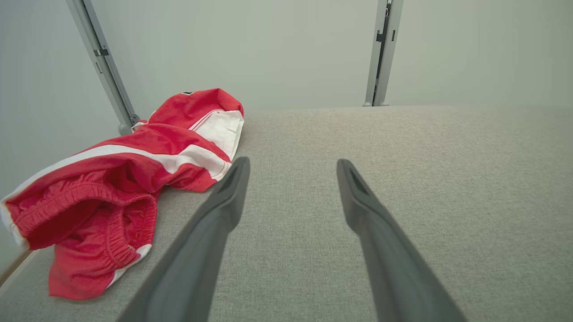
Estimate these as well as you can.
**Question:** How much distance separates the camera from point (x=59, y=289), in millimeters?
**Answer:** 183 mm.

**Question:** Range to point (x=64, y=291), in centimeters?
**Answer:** 18.2 cm.

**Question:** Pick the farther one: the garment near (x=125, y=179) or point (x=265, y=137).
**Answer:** Point (x=265, y=137).

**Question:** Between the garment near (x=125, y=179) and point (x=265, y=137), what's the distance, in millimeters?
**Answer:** 218 mm.

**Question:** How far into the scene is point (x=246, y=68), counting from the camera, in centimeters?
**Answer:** 81.8 cm.

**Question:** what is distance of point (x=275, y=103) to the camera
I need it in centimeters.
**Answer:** 89.0 cm.

